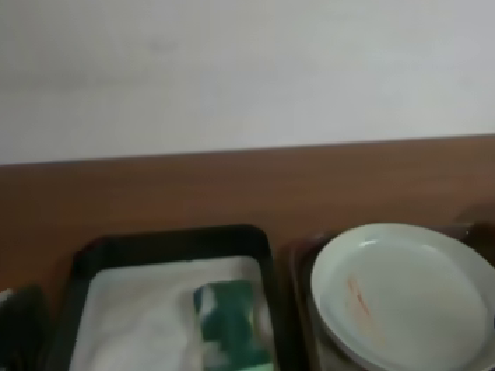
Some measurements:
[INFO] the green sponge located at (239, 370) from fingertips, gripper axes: 27 mm left; 229 mm down; 161 mm forward.
